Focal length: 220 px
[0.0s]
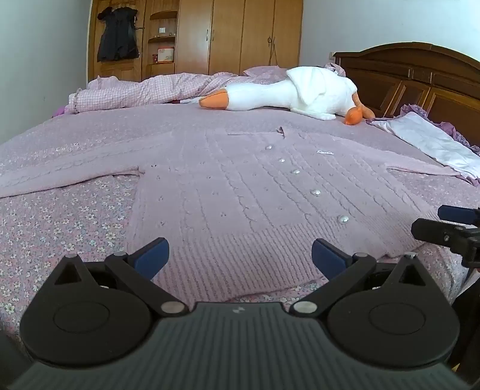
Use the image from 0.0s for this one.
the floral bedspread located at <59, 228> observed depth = 0.20 meters
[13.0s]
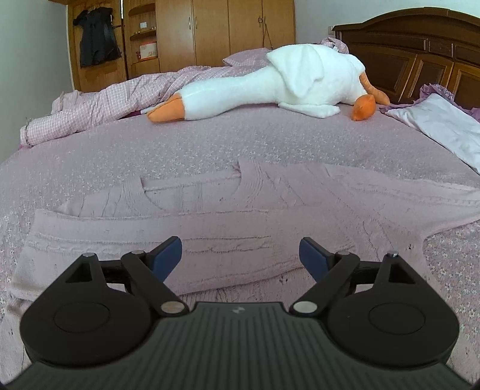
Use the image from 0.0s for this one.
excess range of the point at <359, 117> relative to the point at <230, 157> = 0.52 meters
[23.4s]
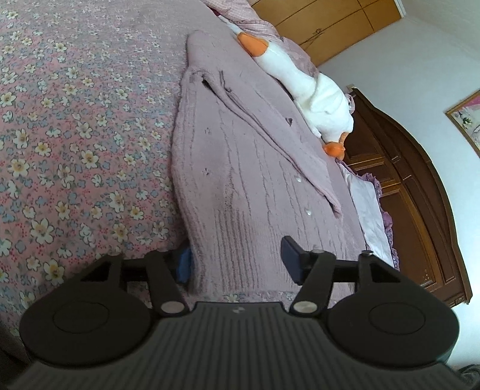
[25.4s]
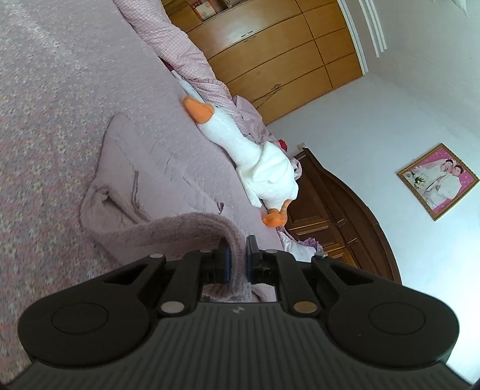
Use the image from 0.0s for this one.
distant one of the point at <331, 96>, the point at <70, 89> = the point at <70, 89>
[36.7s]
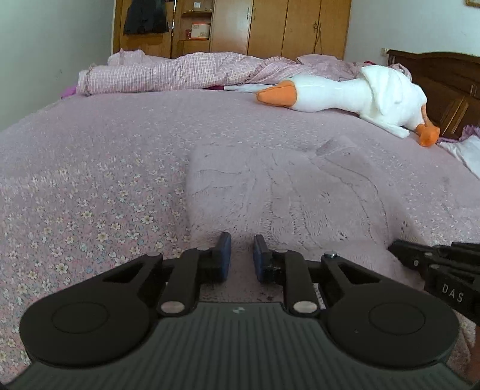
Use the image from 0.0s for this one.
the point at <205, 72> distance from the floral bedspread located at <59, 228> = 2.86 meters
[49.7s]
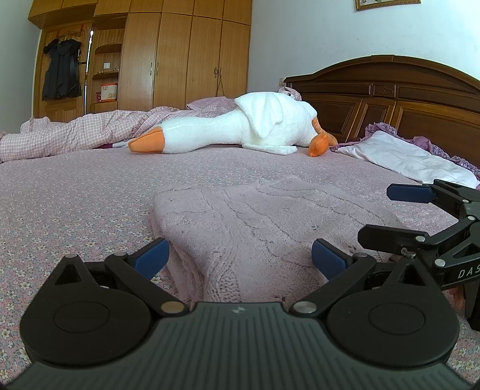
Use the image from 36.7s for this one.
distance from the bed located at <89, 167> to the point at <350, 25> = 3.14 meters
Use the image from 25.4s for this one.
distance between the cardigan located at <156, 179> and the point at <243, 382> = 0.37 meters
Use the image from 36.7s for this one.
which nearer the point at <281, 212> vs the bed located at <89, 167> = the point at <281, 212>
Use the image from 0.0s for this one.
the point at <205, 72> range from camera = 2.57 meters
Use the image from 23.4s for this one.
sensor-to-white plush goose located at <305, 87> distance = 0.94 meters
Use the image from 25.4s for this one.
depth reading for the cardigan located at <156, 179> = 0.37 meters
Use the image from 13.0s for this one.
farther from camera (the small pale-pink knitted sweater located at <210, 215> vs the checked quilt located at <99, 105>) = the checked quilt
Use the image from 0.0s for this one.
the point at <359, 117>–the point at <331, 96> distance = 0.20 meters
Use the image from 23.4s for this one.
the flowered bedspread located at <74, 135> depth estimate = 0.11 meters
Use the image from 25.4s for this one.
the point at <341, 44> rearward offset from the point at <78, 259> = 2.22 meters
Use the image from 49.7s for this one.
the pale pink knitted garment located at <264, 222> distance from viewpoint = 0.20 meters
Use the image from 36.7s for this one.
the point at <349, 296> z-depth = 0.06 meters
